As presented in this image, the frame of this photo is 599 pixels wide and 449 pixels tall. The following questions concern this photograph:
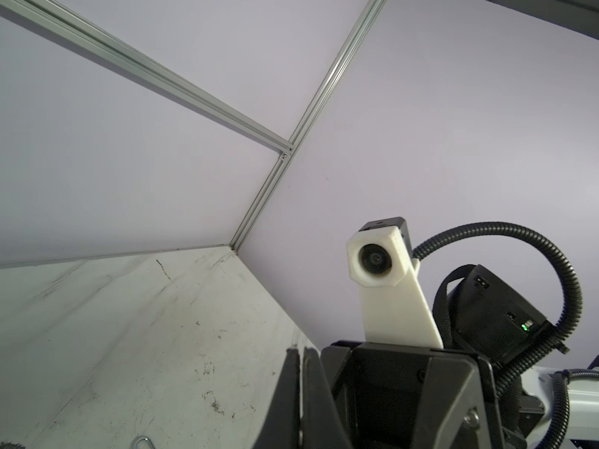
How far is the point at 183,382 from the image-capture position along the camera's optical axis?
45.6 centimetres

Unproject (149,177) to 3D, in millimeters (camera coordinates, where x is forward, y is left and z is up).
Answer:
(555, 327, 96)

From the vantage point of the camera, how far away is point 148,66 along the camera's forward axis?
401 mm

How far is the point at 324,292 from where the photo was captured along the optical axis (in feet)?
2.650

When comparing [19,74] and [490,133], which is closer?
[19,74]

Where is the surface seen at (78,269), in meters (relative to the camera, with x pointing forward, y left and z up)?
(0.506, 0.436, -0.083)

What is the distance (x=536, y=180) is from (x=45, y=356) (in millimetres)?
974

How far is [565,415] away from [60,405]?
567 millimetres

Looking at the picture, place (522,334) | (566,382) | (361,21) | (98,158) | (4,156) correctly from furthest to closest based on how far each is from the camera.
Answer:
1. (361,21)
2. (98,158)
3. (4,156)
4. (566,382)
5. (522,334)

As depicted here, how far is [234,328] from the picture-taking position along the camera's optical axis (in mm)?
623

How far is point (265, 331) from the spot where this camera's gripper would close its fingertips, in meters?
0.626

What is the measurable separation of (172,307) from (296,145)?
1.837 ft

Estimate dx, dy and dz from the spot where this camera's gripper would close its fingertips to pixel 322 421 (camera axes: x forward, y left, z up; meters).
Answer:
(-0.032, -0.005, 0.004)

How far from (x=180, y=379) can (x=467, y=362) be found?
19.17 inches

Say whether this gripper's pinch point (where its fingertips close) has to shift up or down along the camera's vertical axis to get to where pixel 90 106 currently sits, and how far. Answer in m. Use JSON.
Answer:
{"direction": "up", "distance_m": 0.226}

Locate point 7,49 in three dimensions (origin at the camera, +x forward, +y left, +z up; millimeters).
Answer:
(313, 359, 202)

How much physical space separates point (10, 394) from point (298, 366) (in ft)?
1.516

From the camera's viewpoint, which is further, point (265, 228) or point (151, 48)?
point (265, 228)

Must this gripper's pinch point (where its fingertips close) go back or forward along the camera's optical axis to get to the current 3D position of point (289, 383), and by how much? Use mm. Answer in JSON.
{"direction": "back", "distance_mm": 19}

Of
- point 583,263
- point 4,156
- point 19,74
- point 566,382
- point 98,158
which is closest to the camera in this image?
point 566,382

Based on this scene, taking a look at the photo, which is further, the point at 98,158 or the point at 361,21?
the point at 361,21

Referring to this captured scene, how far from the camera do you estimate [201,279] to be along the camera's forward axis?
2.265 feet

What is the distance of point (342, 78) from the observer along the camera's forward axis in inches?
30.32

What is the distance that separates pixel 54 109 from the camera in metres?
0.378

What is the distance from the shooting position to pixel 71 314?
0.437 metres

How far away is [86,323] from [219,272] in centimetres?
34.5

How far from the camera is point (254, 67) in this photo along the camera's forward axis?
1.839 feet
